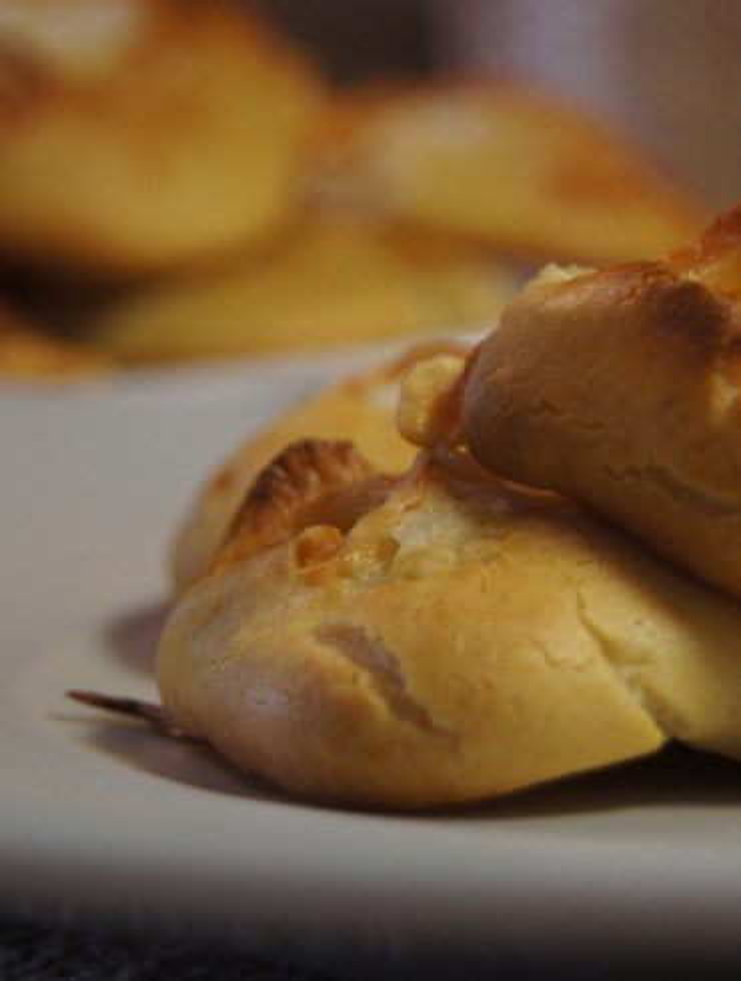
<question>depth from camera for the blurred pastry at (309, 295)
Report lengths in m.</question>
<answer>0.554</answer>
